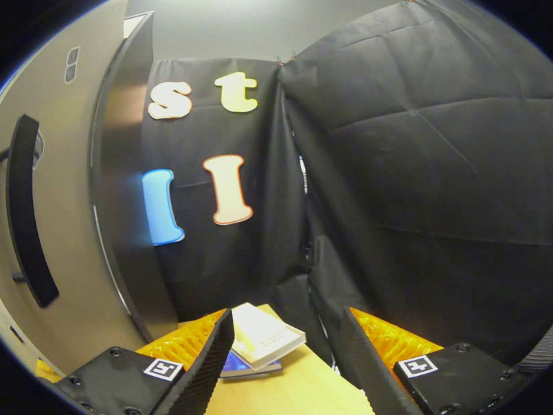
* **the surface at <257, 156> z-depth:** 94.9 centimeters.
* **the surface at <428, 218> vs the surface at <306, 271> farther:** The surface at <306, 271>.
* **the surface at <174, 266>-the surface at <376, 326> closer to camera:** The surface at <376, 326>.
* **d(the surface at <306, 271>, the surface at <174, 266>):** 57.8 centimeters.
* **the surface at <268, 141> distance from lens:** 98.6 centimeters.
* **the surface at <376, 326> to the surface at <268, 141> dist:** 99.2 centimeters.
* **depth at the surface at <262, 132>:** 95.7 centimeters.
